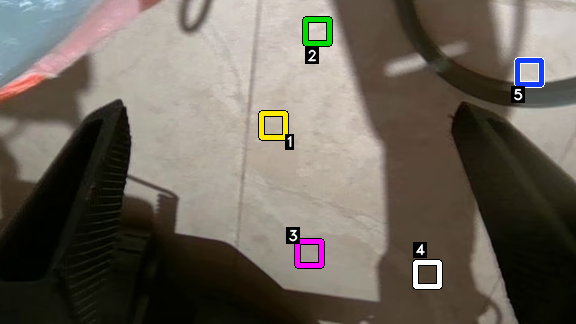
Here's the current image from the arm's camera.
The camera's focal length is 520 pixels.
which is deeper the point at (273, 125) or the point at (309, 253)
point at (309, 253)

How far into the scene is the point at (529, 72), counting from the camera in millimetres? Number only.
461

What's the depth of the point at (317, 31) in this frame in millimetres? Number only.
445

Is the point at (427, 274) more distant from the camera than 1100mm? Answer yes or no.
No.

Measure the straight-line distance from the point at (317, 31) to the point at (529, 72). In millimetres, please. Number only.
188

